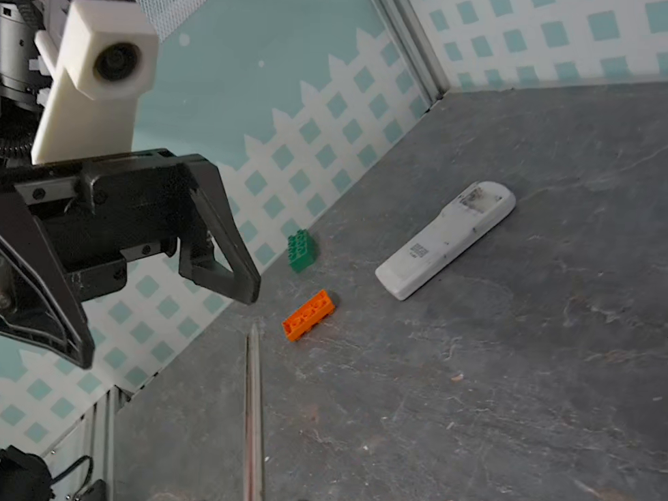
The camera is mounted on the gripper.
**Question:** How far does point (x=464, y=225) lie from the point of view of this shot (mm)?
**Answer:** 484 millimeters

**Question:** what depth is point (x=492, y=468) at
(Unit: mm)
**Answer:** 317 millimeters

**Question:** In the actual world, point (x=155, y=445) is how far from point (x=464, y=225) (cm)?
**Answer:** 43.2 centimeters

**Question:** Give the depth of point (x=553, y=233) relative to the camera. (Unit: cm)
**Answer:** 43.9 centimeters

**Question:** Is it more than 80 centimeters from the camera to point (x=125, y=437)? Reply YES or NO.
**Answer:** NO

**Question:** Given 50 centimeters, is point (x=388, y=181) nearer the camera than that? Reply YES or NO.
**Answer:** NO

